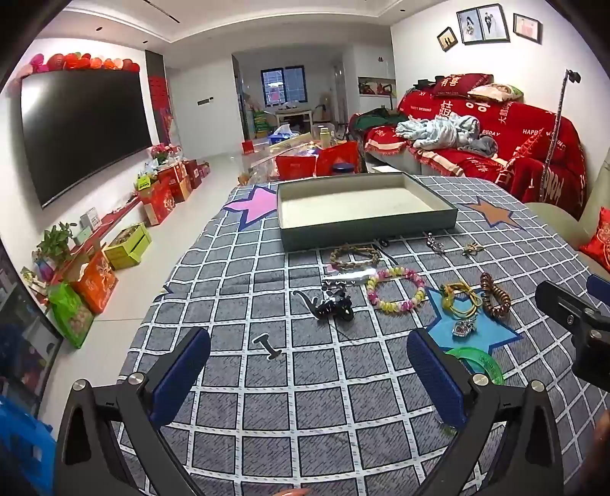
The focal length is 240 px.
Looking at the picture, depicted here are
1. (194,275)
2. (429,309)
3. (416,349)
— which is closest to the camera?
(416,349)

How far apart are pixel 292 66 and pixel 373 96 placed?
2.503 metres

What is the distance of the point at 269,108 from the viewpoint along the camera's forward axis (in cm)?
516.2

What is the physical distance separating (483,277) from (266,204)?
417mm

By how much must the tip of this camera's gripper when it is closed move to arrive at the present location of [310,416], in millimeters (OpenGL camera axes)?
(3, -84, -22)

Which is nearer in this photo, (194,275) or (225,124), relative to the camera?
(194,275)

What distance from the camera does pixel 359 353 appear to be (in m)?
0.195

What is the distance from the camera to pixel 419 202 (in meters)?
0.427

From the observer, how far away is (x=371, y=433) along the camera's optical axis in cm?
13.5

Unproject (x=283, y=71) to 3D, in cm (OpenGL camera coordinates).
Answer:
(-61.5, 487.3, -458.2)

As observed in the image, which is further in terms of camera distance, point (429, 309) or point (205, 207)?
point (205, 207)

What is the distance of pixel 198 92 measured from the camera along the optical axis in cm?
341.6

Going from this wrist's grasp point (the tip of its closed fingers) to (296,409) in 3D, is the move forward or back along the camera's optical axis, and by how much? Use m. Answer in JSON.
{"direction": "forward", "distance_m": 0.028}

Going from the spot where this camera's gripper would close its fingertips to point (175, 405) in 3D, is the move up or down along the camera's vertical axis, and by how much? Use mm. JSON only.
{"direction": "down", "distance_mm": 19}

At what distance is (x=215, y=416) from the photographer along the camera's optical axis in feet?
0.500

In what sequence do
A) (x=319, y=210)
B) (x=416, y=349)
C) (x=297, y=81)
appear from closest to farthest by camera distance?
(x=416, y=349) < (x=319, y=210) < (x=297, y=81)

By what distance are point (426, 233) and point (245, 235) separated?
295 mm

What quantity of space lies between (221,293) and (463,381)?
0.266m

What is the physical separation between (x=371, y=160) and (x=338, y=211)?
2.686 meters

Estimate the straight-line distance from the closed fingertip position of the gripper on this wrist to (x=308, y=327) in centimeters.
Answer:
9.7

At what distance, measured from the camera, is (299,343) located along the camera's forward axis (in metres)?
0.210

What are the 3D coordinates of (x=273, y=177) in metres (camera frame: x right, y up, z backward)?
(-0.144, 0.351, -0.943)

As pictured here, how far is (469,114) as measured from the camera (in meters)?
1.373

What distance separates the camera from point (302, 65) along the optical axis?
4523 mm

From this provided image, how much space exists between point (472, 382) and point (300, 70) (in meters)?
6.734

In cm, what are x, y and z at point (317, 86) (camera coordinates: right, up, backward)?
(24.1, 457.7, -491.2)

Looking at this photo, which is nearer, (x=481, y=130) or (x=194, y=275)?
(x=194, y=275)
